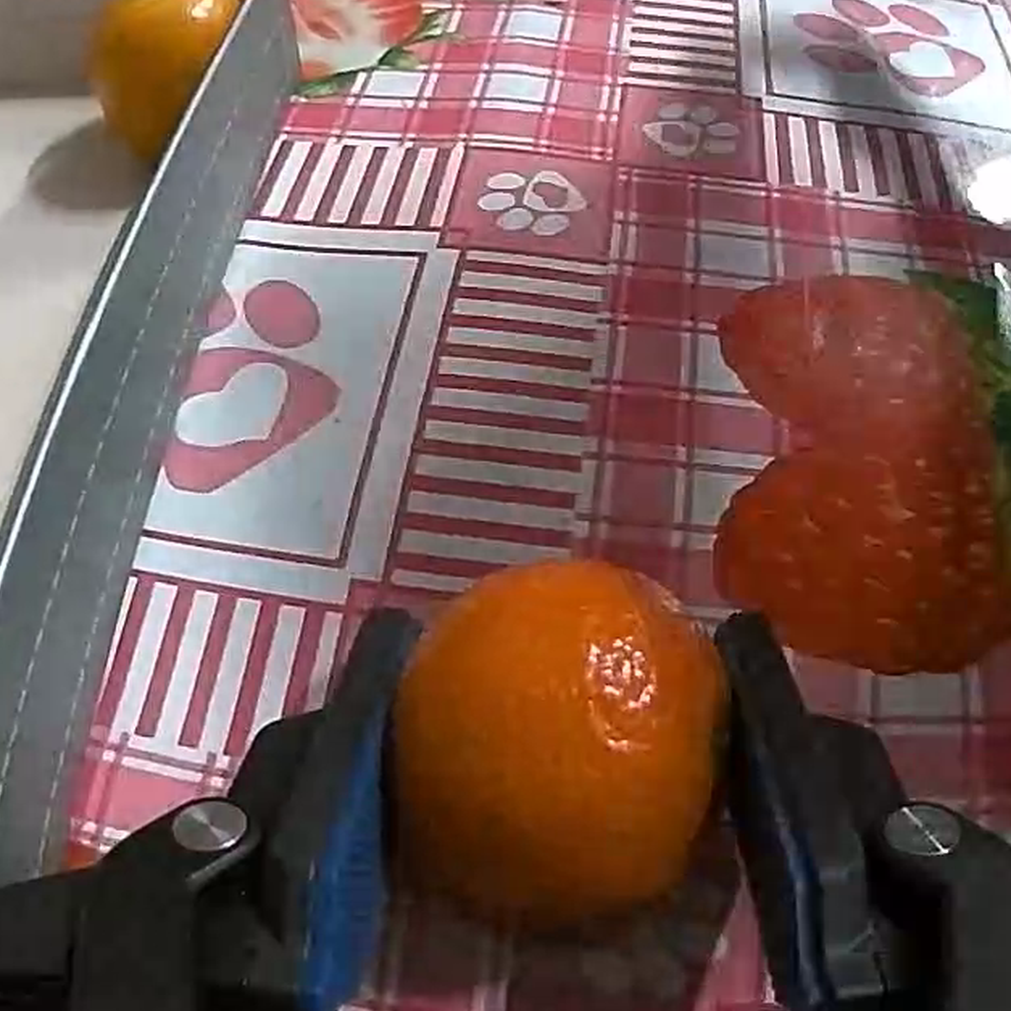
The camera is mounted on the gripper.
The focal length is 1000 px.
Query: How broad is the tangerine at column 558, row 711 in inches? Just the number.
Result: 1.3
Query: Where along the depth axis is the tangerine at column 558, row 711, counting from the camera in inches? Just the number.
Result: 3.7
